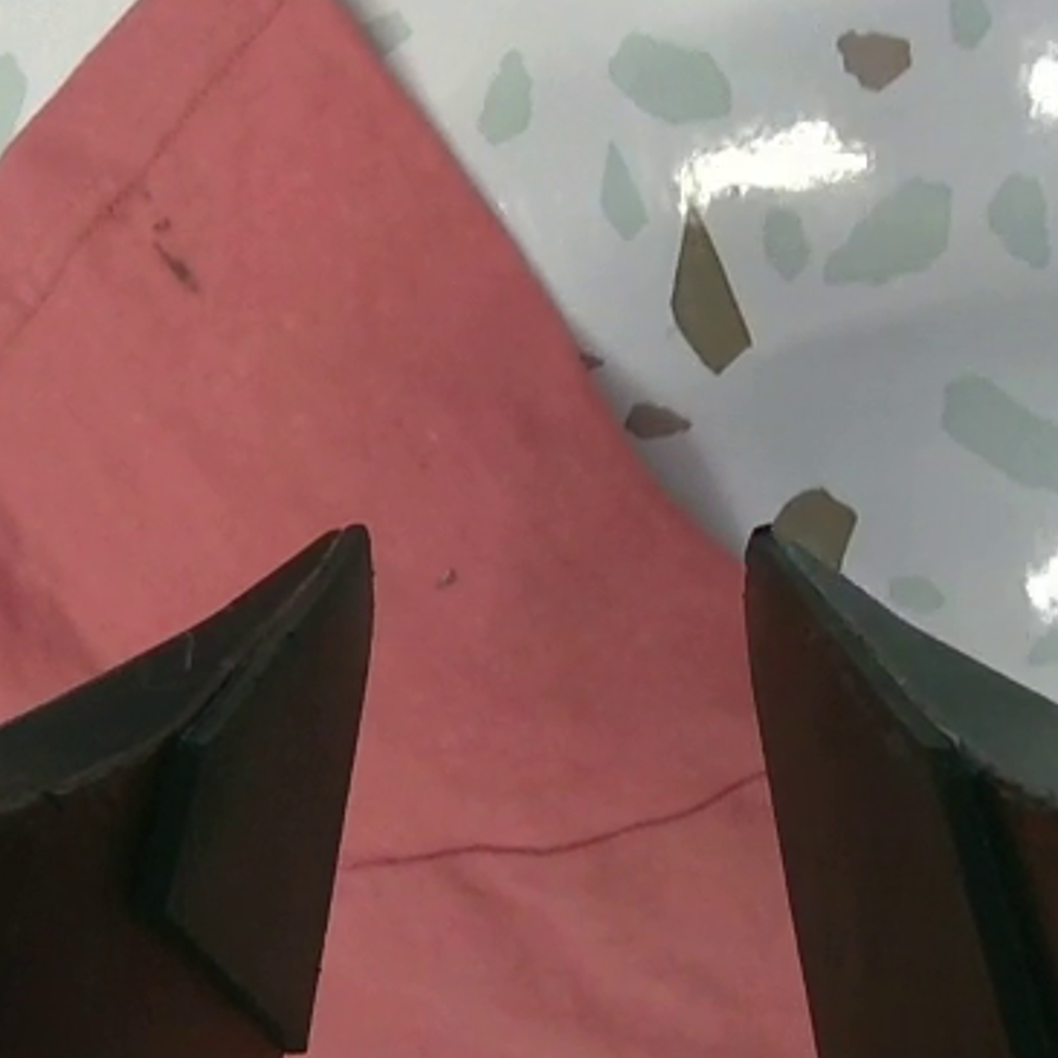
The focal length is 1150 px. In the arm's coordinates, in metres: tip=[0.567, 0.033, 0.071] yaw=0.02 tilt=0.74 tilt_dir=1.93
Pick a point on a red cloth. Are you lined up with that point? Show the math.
Red cloth: at (230, 320)
Where the gripper would land, going straight down: (647, 466)
Error right in the image ~ -0.081 m
Error up in the image ~ 0.023 m
Image right, in the arm's axes = (cos(yaw), sin(yaw)) = (cos(0.02), sin(0.02)) = (1.000, 0.020)
Image up, in the arm's axes = (-sin(yaw), cos(yaw)) = (-0.020, 1.000)
Move = error right * image right + error up * image up = -0.081 * (1.000, 0.020) + 0.023 * (-0.020, 1.000) = (-0.081, 0.021) m
Target = tip + move = (0.567, 0.033) + (-0.081, 0.021) = (0.486, 0.054) m
Length of the move = sqrt((-0.081)**2 + 0.021**2) = 0.084 m
Lined up (within 0.02 m)? 0.084 >= 0.02, so no
